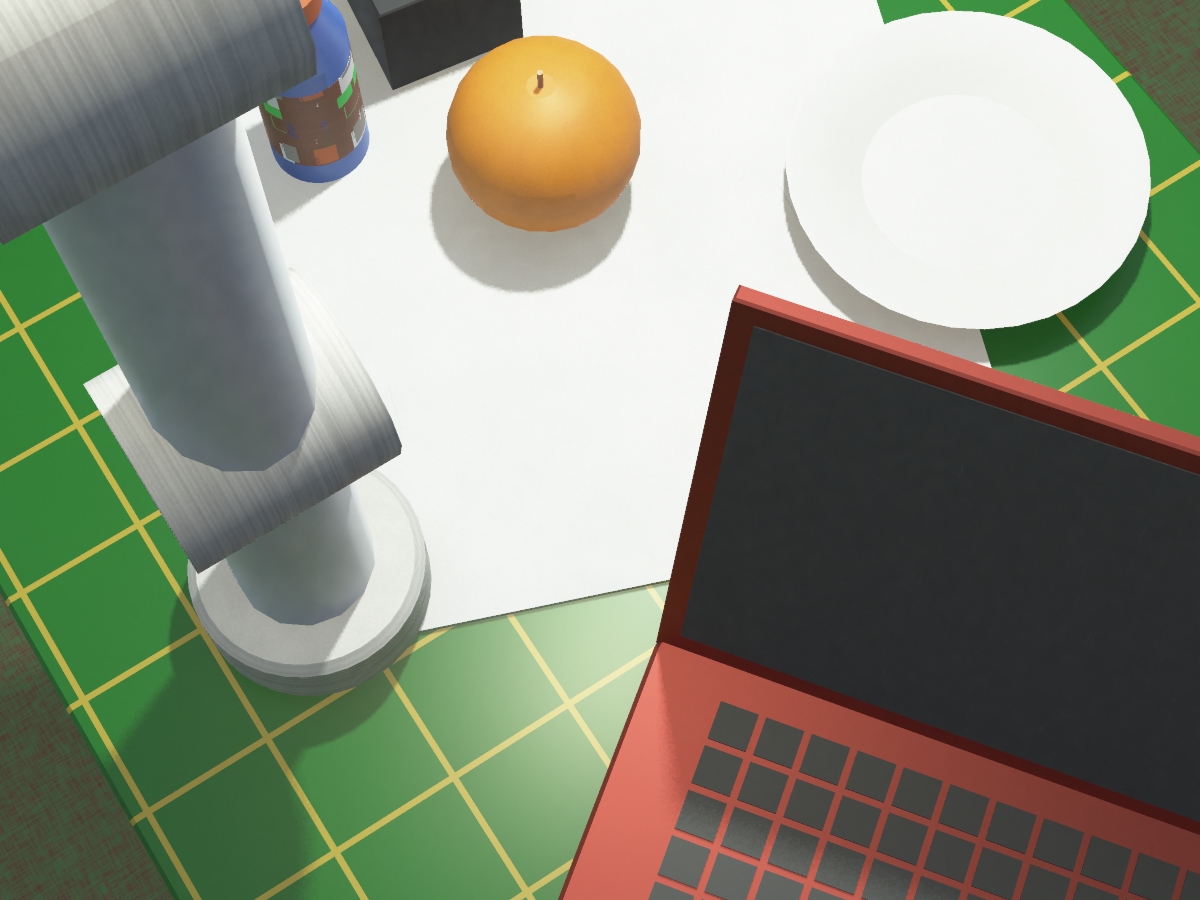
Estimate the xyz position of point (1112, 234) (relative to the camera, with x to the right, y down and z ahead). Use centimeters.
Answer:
(22.1, -9.3, 88.6)

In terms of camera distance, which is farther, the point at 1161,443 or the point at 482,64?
the point at 482,64

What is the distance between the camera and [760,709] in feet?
2.672

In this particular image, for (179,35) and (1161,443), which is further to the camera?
(1161,443)

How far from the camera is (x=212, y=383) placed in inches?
22.81

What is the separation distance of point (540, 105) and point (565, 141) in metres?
0.018

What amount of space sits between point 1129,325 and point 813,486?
236 mm

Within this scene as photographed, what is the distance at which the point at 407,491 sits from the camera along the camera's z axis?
0.861 meters

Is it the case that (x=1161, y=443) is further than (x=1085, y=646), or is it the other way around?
(x=1085, y=646)

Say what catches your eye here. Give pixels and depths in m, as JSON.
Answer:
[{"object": "plate", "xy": [968, 169], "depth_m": 0.911}]

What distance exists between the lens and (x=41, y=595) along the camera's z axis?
848 mm

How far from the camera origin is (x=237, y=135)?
0.495 metres

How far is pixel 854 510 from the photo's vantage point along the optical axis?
0.725 m

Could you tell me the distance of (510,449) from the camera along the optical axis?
0.867 m

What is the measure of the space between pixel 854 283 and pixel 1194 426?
0.513 feet

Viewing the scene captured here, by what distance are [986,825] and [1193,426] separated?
0.658 feet

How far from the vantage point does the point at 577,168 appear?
2.777 ft

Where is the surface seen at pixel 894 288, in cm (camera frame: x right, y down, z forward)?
(12.6, -6.9, 87.7)
